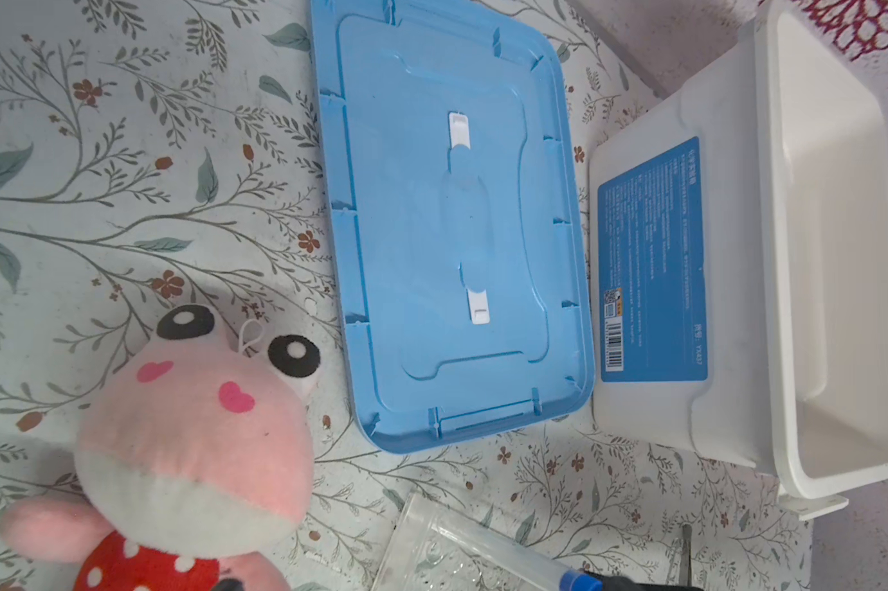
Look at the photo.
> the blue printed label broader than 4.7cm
yes
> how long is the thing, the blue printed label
It measures roughly 18.1cm.
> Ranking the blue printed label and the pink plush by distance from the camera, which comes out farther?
I think the blue printed label.
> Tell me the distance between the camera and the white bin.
The depth is 43.6cm.
